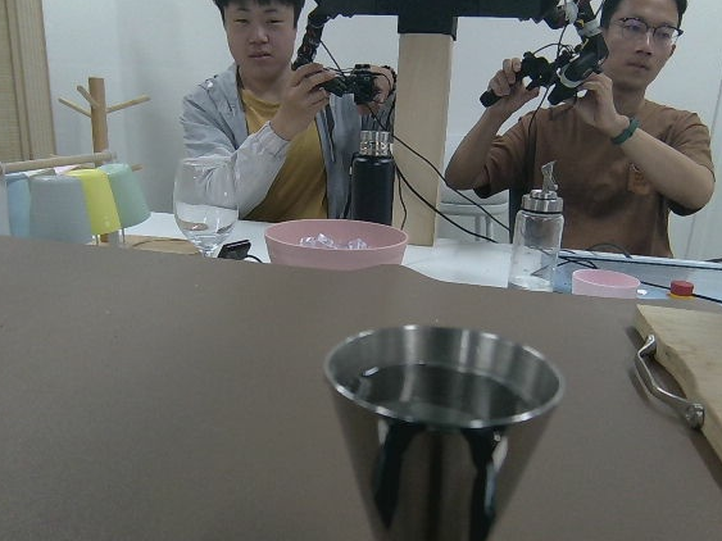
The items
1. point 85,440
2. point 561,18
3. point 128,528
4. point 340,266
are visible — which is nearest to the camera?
point 128,528

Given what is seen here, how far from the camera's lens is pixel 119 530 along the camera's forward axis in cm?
23.2

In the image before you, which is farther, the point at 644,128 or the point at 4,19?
the point at 4,19

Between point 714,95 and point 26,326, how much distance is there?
2.443 metres

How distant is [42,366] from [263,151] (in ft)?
3.239

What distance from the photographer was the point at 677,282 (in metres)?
0.827

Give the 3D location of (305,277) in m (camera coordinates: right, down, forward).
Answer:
(-0.054, 0.007, 0.582)

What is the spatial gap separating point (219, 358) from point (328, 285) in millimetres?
182

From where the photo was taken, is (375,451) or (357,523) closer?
(375,451)

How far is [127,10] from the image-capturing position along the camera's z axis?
98.16 inches

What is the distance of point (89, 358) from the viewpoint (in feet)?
1.258

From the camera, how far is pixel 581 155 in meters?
1.445

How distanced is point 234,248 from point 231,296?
372 millimetres

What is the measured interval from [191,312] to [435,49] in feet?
2.688

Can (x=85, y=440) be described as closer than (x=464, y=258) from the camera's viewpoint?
Yes

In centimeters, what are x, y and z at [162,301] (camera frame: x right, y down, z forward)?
(-16.5, 2.6, 49.3)

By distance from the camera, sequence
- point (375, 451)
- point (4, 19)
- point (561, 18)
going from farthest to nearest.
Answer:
point (4, 19)
point (561, 18)
point (375, 451)

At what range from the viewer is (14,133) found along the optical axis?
1.816 metres

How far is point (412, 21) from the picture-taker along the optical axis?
1.104 metres

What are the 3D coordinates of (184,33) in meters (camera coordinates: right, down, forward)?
(-0.728, -0.973, 2.479)

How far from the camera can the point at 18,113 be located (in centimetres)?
181.5

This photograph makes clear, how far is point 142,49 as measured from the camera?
2.521 meters

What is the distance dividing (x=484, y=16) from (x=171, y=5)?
181.5 centimetres
